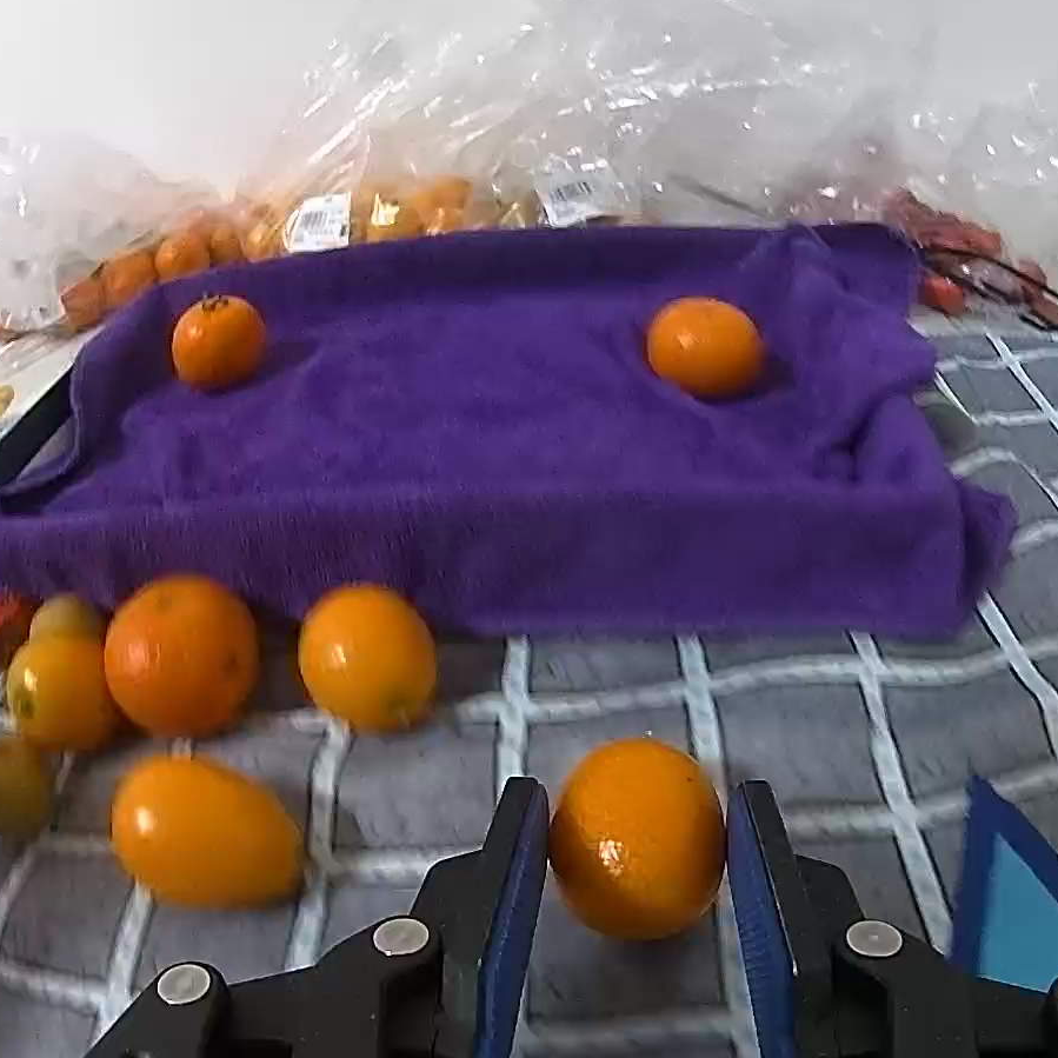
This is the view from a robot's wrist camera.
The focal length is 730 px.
Input: How much is the width of the orange at [639, 847]? Measure in centimeters. Roughly is fine. Digits only.
Output: 3
Input: What distance separates the orange at [639, 847] from the camera? Measure in centimeters. Roughly is fine. Digits only.
Output: 10
Input: What's the depth to the purple towel at [457, 428]? Measure in centimeters. Roughly is fine. Digits only.
Output: 23
